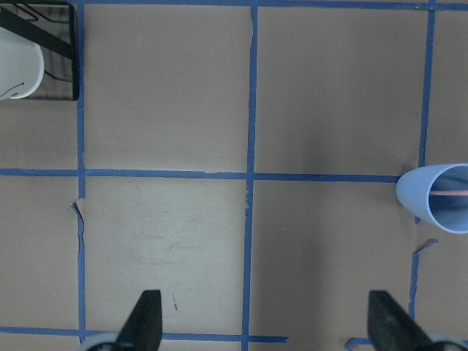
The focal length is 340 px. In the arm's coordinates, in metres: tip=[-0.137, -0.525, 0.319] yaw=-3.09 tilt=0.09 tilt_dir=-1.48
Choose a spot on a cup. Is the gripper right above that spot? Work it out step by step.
Cup: at (437, 197)
Going straight down, the gripper lands at: (247, 212)
Gap right in the picture: about 0.266 m
Gap up in the picture: about 0.015 m
Picture right, in the arm's axes = (cos(yaw), sin(yaw)) = (cos(-3.09), sin(-3.09)) = (-0.999, -0.052)
Picture up, in the arm's axes = (-sin(yaw), cos(yaw)) = (0.052, -0.999)
Move = gap right * picture right + gap up * picture up = 0.266 * (-0.999, -0.052) + 0.015 * (0.052, -0.999) = (-0.265, -0.029) m
Goal = tip + move = (-0.137, -0.525) + (-0.265, -0.029) = (-0.402, -0.554) m
Distance to move = sqrt((-0.265)^2 + (-0.029)^2) = 0.267 m
Lined up (within 0.02 m)? 0.267 >= 0.02, so no
